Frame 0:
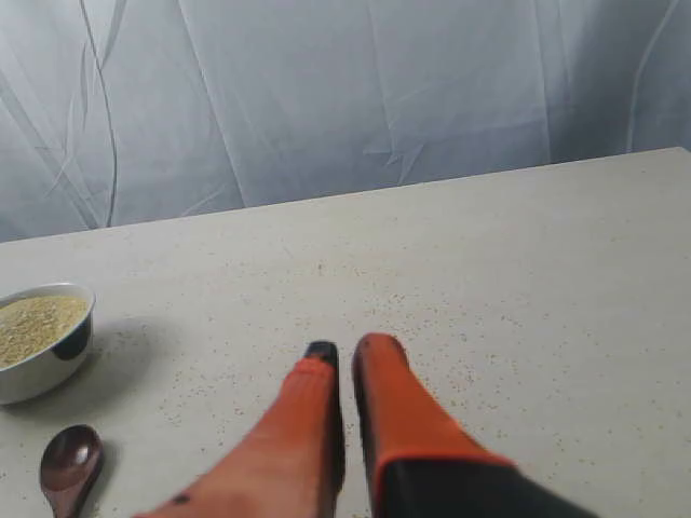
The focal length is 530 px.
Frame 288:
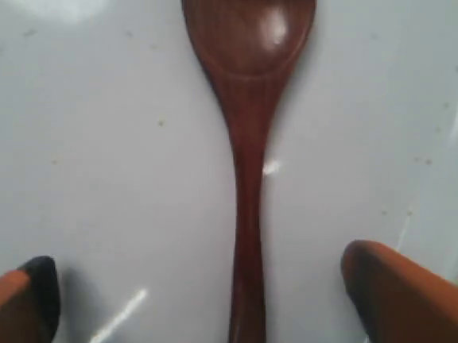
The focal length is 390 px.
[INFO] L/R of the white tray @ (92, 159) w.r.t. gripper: left
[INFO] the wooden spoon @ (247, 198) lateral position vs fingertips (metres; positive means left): -0.013
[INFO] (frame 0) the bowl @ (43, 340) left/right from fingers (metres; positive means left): 0.255
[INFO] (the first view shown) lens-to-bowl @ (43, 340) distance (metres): 0.459
